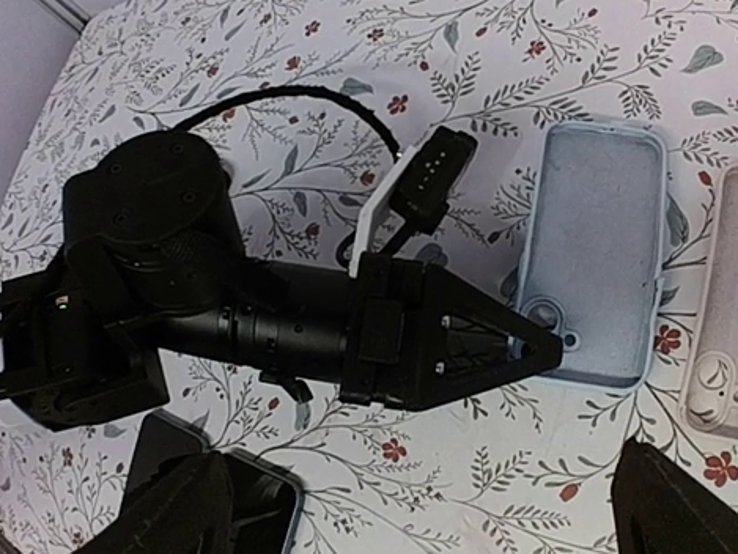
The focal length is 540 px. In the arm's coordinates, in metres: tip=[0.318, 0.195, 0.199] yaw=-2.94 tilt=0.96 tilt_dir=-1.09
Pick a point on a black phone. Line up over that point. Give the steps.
Black phone: at (265, 490)
Spot straight below the gripper: (555, 460)
Error right in the image ≈ -0.178 m
Error up in the image ≈ -0.017 m
Image right, in the arm's axes = (cos(yaw), sin(yaw)) = (cos(-2.94), sin(-2.94)) = (-0.980, -0.200)
Image up, in the arm's axes = (-sin(yaw), cos(yaw)) = (0.200, -0.980)
Move = error right * image right + error up * image up = -0.178 * (-0.980, -0.200) + (-0.017) * (0.200, -0.980) = (0.171, 0.052) m
Target = tip + move = (0.318, 0.195) + (0.171, 0.052) = (0.489, 0.247) m
Distance to move = sqrt(0.171^2 + 0.052^2) = 0.179 m
Already lined up (within 0.02 m)? 0.179 >= 0.02, so no
